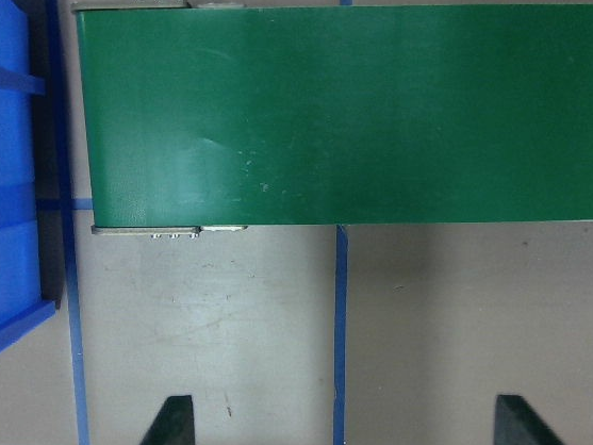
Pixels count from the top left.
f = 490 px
I want the depth gap: how far behind point (590, 142) is point (181, 268)?
Roughly 0.096m.
distance from camera to point (447, 157)?
Point (447, 157) sits about 0.350m away.
Depth estimate for point (165, 121), please.
It's roughly 0.353m from the lens.
Not the pixel distance, the real one: how far is point (590, 142) from point (181, 268)?
Straight line: 0.341m.
How far away from the viewer does point (159, 373) sit?
Roughly 0.459m.
Say the depth of point (318, 254).
About 0.436m from the camera.
Camera-to-point (587, 264) range?
It's about 0.430m away.
